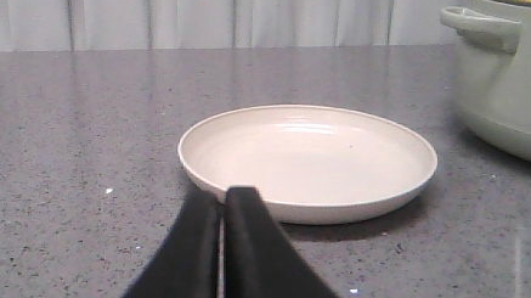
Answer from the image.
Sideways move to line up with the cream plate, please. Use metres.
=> It comes to 0.09 metres right.
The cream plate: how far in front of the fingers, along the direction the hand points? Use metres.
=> The cream plate: 0.32 metres.
